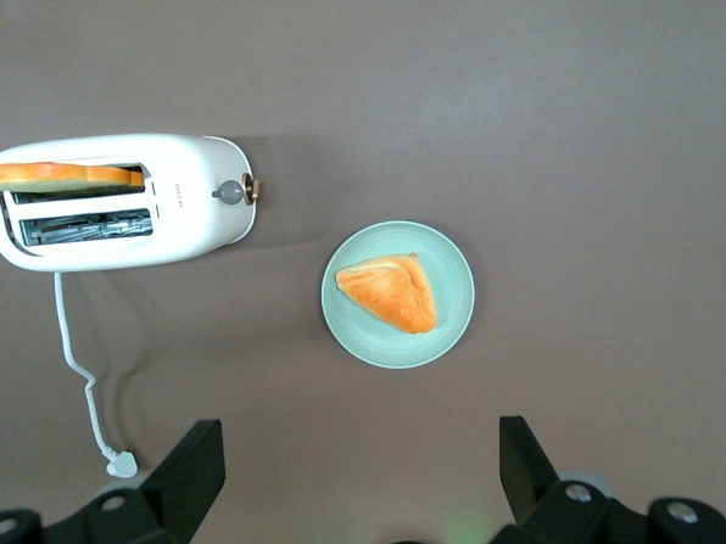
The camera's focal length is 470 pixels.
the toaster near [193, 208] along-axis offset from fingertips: 30.3 centimetres
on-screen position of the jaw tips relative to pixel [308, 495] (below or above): Above
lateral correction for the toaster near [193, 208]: Left
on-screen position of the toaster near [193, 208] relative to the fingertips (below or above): Above
